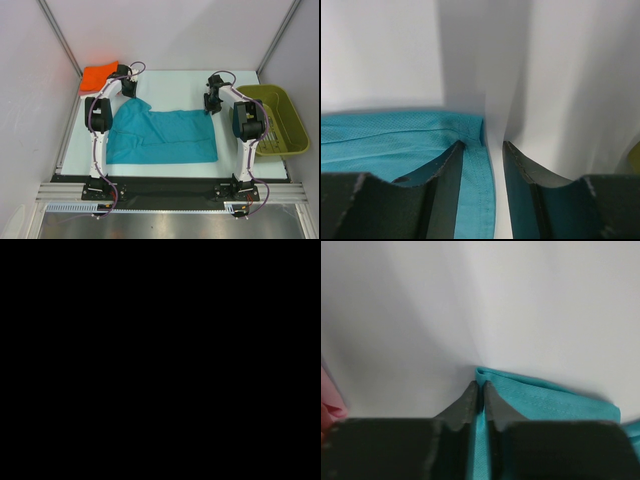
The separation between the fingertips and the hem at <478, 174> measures 4 centimeters.
